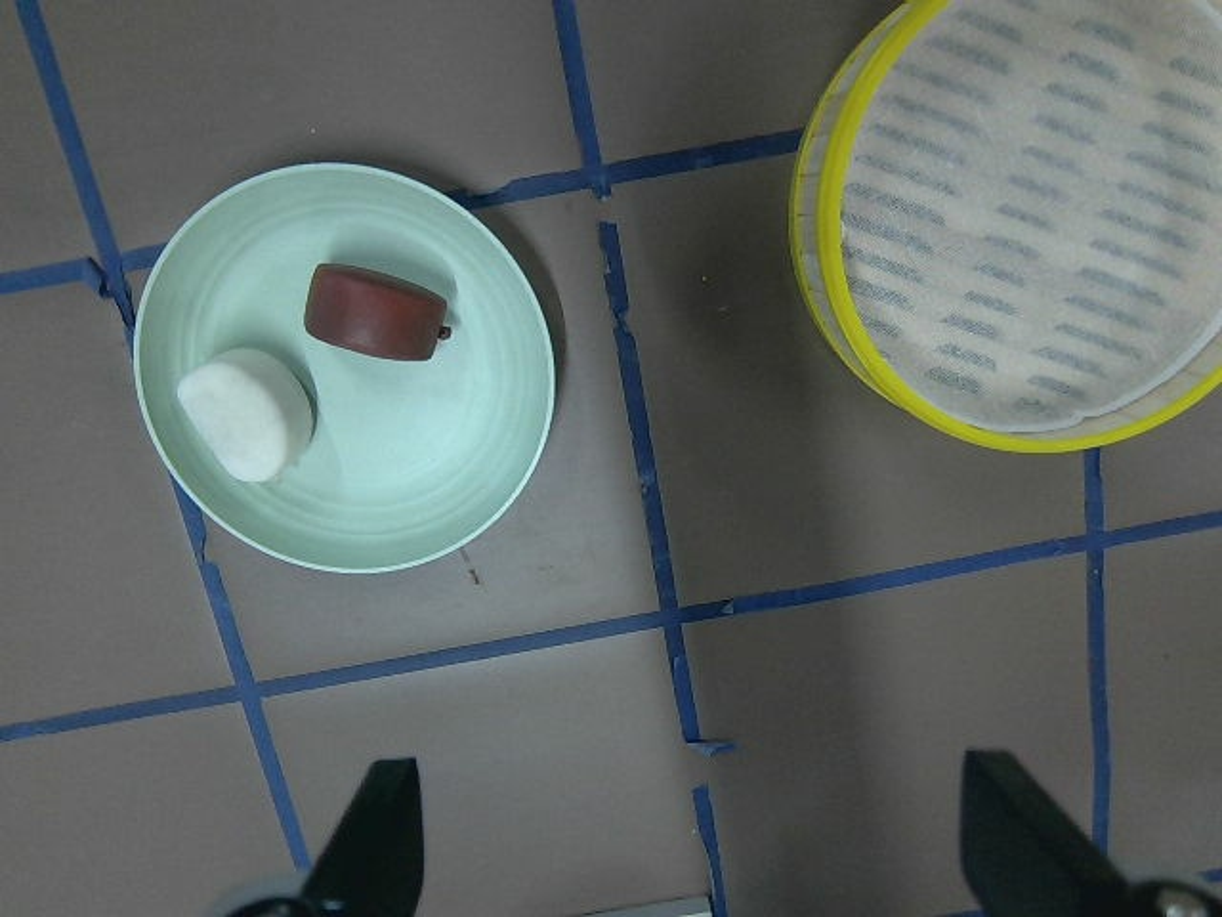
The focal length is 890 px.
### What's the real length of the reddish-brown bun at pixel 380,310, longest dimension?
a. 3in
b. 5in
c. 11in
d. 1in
a

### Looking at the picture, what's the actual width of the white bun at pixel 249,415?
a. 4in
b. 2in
b

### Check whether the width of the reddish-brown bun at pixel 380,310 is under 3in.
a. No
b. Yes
b

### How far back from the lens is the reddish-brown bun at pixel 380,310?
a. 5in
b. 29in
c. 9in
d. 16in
d

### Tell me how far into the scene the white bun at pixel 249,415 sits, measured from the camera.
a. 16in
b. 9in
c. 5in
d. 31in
a

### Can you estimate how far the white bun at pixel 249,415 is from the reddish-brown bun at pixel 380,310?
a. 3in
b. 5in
a

